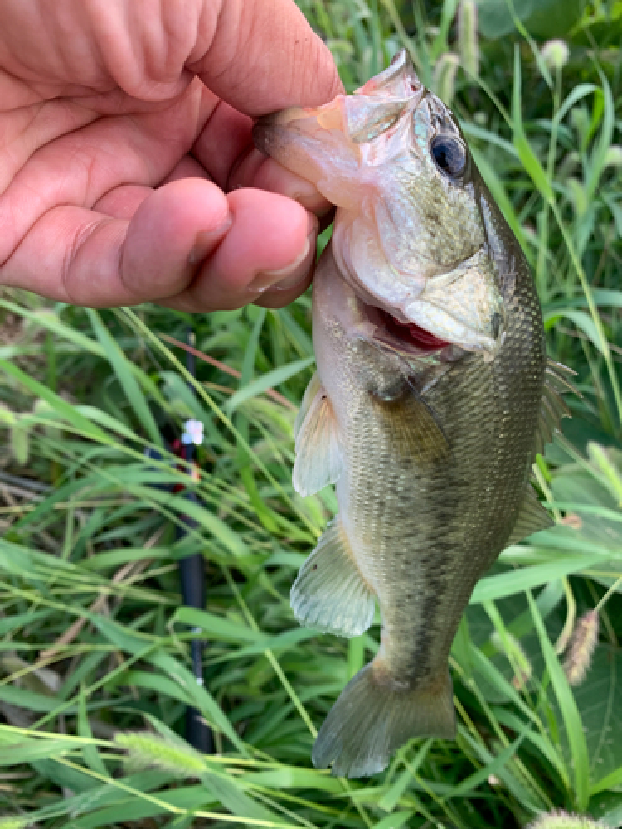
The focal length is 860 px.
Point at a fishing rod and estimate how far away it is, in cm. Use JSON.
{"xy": [193, 571], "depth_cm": 45.3}
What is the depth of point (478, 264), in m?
0.299
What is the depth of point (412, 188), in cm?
28.8
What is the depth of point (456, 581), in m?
0.336
